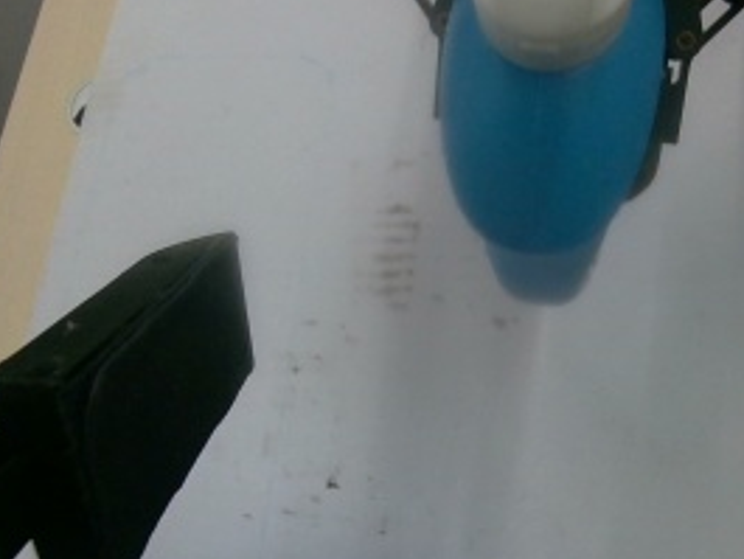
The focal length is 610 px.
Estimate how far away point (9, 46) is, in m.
1.369
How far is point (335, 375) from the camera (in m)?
0.390
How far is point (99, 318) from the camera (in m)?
0.068
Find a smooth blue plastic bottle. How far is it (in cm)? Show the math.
Pixel: (546, 130)
Opposite edges: (444, 129), (649, 129)
Span in pixels = 649 - 444 = 205 px
Physical span ≈ 5.0 cm
Distance = focal length · physical span / span in pixels = 610 · 5.0 / 205 = 14.9 cm
